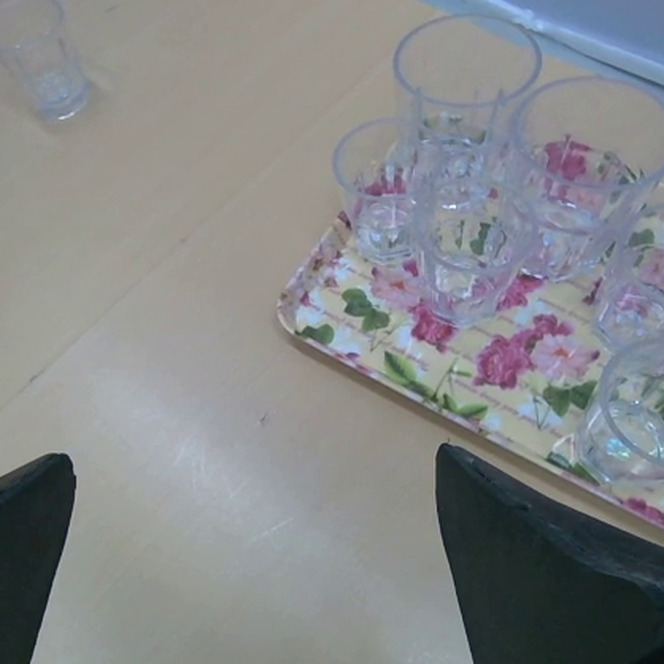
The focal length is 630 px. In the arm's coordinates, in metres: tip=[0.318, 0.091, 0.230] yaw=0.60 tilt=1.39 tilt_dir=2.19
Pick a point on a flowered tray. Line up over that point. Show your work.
Flowered tray: at (513, 378)
Going straight down, the gripper lands at: (306, 611)
Error right in the picture: about 0.125 m
Error up in the picture: about 0.124 m
Picture right, in the arm's axes = (cos(yaw), sin(yaw)) = (cos(0.60), sin(0.60)) = (0.825, 0.565)
Picture up, in the arm's axes = (-sin(yaw), cos(yaw)) = (-0.565, 0.825)
Move = error right * picture right + error up * picture up = 0.125 * (0.825, 0.565) + 0.124 * (-0.565, 0.825) = (0.033, 0.173) m
Goal = tip + move = (0.318, 0.091) + (0.033, 0.173) = (0.351, 0.264) m
Distance to move = sqrt(0.033^2 + 0.173^2) = 0.176 m
Lined up before the move (within 0.02 m)? 0.176 >= 0.02, so no
